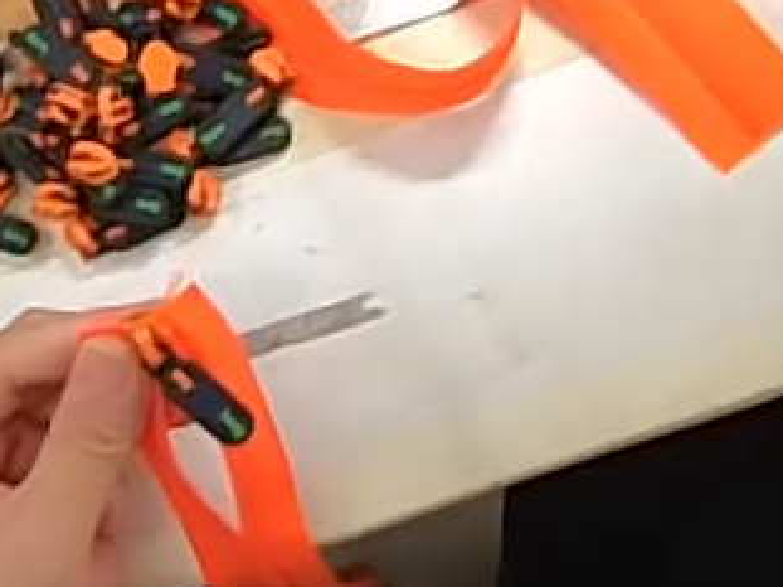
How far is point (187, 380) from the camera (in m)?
0.33
